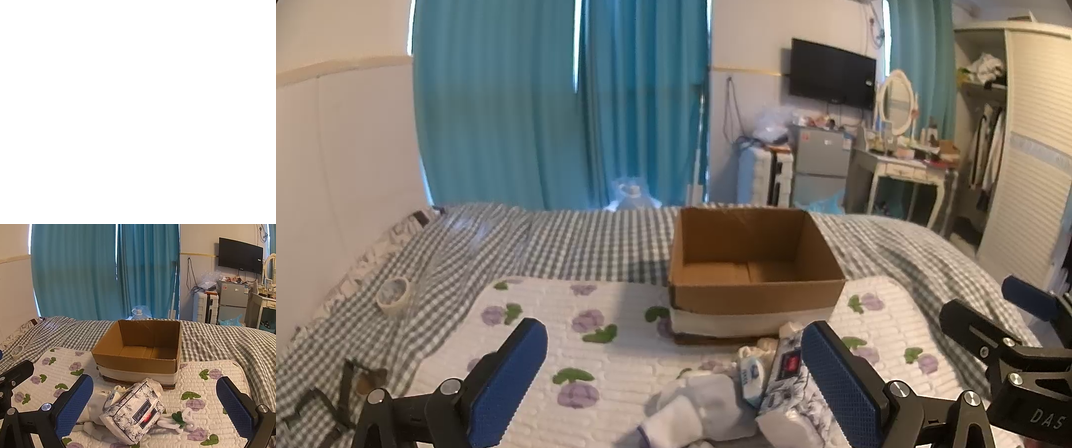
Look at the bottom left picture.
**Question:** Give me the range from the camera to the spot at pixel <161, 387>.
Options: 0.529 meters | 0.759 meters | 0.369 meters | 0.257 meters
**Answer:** 0.369 meters

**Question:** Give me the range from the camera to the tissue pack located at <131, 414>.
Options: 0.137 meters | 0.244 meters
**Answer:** 0.244 meters

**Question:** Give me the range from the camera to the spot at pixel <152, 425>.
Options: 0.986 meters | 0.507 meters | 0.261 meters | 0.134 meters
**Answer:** 0.261 meters

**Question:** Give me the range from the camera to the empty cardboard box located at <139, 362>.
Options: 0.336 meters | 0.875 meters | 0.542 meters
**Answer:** 0.336 meters

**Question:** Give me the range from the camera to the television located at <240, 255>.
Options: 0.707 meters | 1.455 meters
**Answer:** 1.455 meters

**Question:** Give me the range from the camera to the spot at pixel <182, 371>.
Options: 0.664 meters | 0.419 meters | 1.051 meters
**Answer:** 0.419 meters

